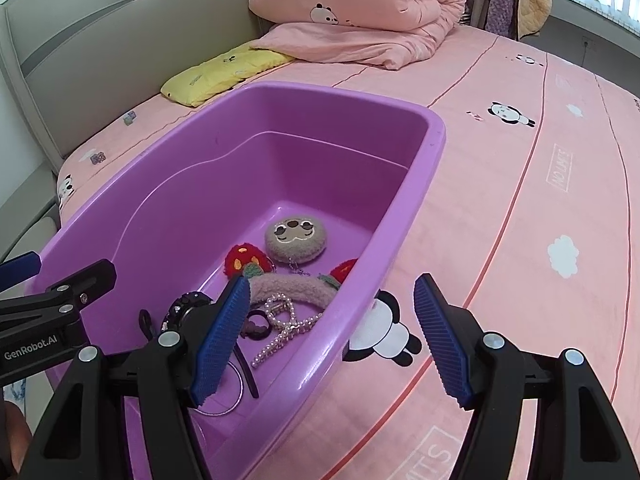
Grasp planning: width of the round beige plush charm?
Answer: 76 mm
distance camera the round beige plush charm
Answer: 354 mm
What depth would a depth sensor at the camera report for the purple plastic tub?
Answer: 190 mm
